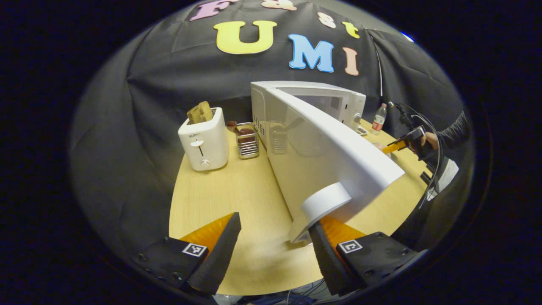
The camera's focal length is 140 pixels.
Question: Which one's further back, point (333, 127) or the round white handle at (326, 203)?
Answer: point (333, 127)

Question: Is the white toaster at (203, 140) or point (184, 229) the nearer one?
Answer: point (184, 229)

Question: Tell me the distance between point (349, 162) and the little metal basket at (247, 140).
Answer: 0.386 m

